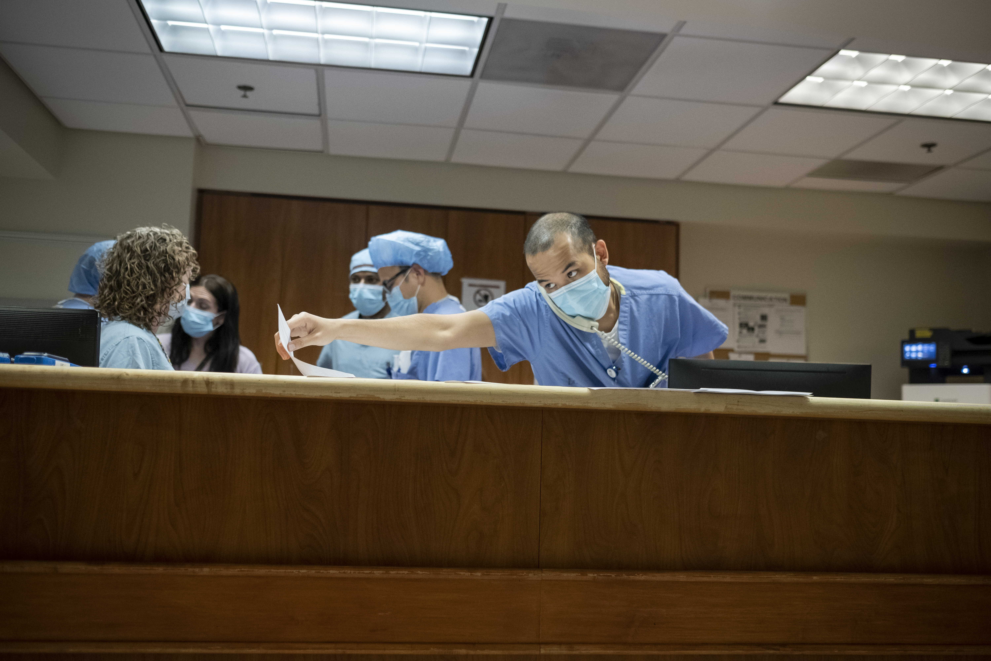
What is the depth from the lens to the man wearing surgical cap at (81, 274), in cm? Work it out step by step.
Opposite edges: (96, 242), (75, 308)
Real size across the view ≈ 28.8 cm
Size in the image = sqrt((96 - 75)^2 + (308 - 242)^2) = 69 px
Focal length ≈ 710 px
Distance from the camera = focal length * real size / size in the image = 710 * 28.8 / 69 = 296.3 cm
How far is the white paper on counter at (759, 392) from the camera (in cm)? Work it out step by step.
Opposite edges: (693, 389), (812, 394)
Real size across the view ≈ 22.6 cm
Size in the image = sqrt((812 - 693)^2 + (394 - 389)^2) = 119 px
Distance from the camera = focal length * real size / size in the image = 710 * 22.6 / 119 = 134.8 cm
